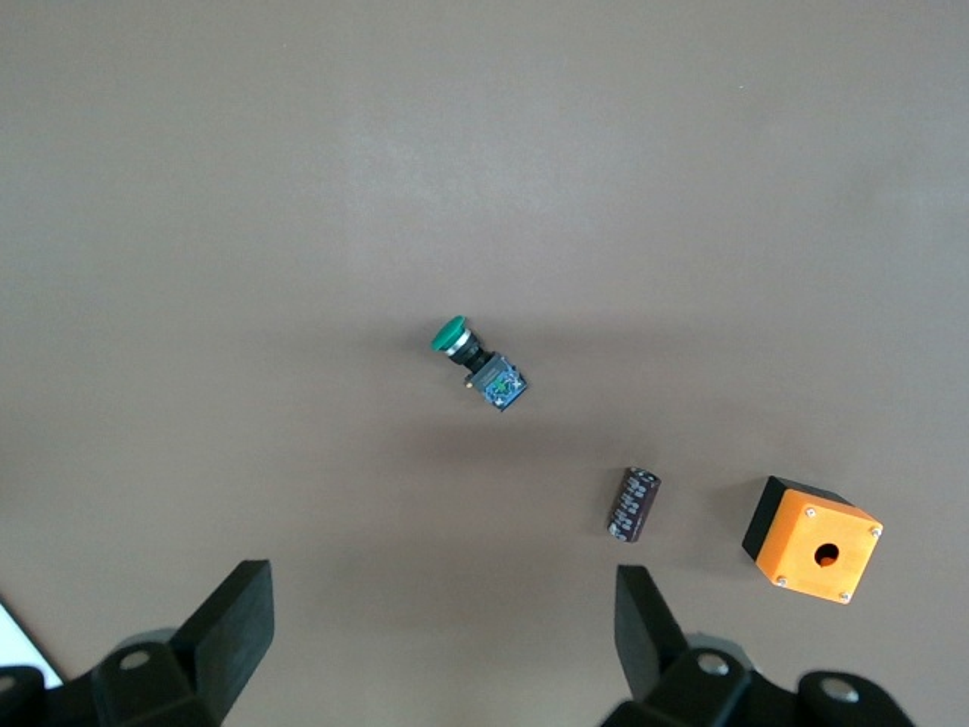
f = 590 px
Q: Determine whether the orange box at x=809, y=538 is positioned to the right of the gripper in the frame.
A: yep
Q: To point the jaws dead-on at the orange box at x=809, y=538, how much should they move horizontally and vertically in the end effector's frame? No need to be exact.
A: 0.28 m to the right, 0.12 m down
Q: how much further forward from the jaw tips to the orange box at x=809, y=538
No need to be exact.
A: 0.31 m
